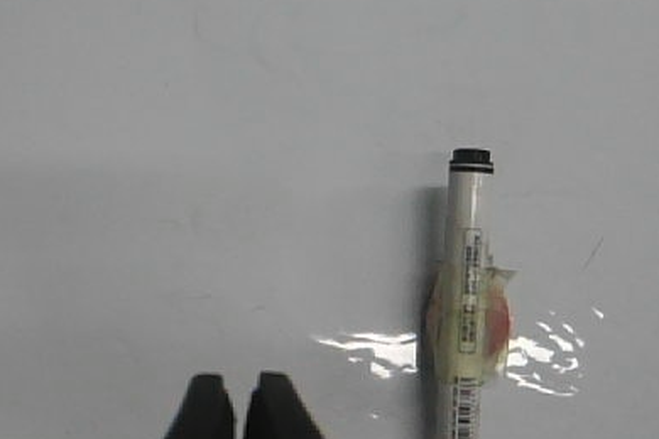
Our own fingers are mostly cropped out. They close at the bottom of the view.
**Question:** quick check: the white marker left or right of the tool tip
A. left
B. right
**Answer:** B

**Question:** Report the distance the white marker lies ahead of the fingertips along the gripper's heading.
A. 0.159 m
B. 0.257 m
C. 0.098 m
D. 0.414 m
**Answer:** A

